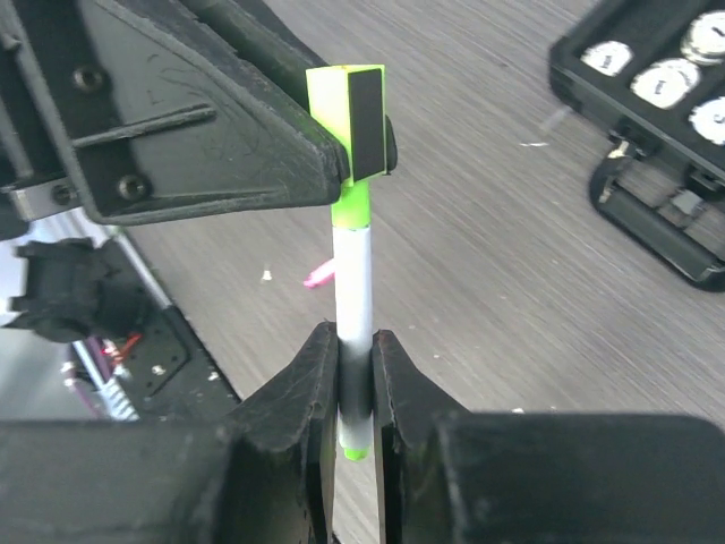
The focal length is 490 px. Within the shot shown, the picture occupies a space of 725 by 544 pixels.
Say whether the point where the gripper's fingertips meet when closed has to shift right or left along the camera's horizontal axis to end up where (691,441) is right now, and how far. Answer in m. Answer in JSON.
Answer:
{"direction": "right", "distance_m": 0.025}

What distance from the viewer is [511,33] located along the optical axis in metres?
0.488

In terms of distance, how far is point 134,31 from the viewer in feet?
0.387

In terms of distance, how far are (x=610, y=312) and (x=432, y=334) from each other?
148 millimetres

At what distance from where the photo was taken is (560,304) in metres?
0.410

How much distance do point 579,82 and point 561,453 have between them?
0.435 m

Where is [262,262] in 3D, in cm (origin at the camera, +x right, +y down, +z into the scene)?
(-10.6, -1.0, 52.0)

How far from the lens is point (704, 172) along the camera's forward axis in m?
0.351

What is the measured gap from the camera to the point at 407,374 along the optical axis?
102 millimetres

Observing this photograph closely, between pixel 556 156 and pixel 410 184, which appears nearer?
pixel 556 156

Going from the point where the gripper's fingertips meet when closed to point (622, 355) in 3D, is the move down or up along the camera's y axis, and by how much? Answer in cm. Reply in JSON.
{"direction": "down", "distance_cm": 4.6}

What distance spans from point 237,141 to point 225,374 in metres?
0.427

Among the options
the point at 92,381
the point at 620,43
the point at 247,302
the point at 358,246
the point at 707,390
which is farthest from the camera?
the point at 92,381

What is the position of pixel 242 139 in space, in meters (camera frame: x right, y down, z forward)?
(-0.027, -0.030, 0.112)

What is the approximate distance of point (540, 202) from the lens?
43.7 cm

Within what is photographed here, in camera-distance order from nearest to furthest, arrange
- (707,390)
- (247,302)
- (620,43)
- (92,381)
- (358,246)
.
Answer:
(358,246) → (707,390) → (620,43) → (247,302) → (92,381)

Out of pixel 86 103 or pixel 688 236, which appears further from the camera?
pixel 688 236

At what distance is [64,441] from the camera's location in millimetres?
33

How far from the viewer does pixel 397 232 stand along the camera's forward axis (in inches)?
18.78

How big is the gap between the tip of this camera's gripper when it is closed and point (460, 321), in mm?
300

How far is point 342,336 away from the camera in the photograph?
12.7 cm

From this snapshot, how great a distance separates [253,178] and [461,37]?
1.525 feet

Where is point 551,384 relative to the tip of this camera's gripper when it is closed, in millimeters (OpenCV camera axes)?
(156, 72, 248)

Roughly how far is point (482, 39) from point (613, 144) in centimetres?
17.4

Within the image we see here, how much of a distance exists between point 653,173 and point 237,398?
432 millimetres

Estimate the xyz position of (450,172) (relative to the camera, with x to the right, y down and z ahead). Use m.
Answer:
(0.085, -0.095, 0.473)

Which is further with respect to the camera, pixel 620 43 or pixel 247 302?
pixel 247 302
